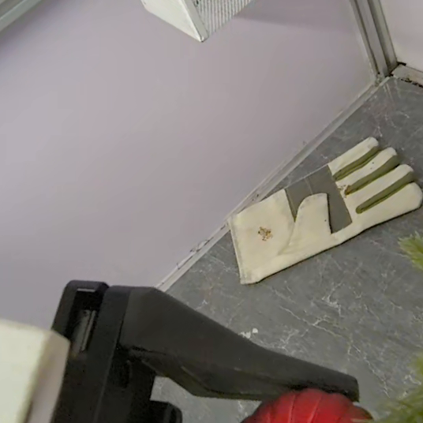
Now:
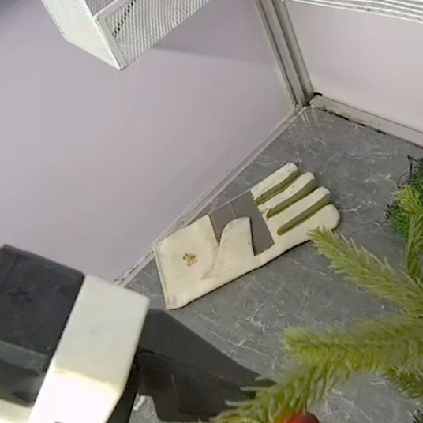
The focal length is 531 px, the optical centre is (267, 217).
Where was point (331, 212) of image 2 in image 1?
[413, 191]
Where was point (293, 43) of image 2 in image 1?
[377, 8]
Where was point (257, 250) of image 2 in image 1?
[334, 228]
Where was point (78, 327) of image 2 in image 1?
moved
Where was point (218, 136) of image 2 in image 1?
[297, 108]
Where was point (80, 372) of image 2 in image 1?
moved
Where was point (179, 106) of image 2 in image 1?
[257, 77]
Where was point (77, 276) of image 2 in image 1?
moved
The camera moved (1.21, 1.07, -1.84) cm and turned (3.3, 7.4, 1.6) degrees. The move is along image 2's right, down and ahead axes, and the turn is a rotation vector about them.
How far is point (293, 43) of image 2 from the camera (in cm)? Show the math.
In image 1: (377, 8)
Lens distortion: small, but non-square pixels can throw off triangulation
Depth by eye ≈ 82.6 cm
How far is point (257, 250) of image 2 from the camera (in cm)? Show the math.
In image 1: (334, 228)
Lens distortion: small
Corrected for the turn = (334, 228) rotated by (-3.3, -7.4, -1.6) degrees = (266, 258)
Shift in x = 266 - 257 = 9 px, too small to triangulate
Depth by eye ≈ 70.4 cm
